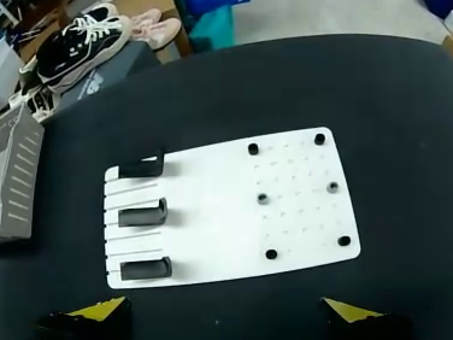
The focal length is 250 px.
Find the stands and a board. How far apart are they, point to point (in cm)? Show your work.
Stands: at (145, 212), depth ≈ 27.1 cm
Board: at (222, 195), depth ≈ 28.6 cm
Difference in the image plane ≈ 8.7 cm
Depth difference = 28.6 - 27.1 = 1.5 cm
Straight-line distance = √(difference in the image plane² + depth difference²) = √(8.7² + 1.5²) = 8.8 cm
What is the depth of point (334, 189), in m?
0.260
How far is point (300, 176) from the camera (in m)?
0.276
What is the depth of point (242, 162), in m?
0.291
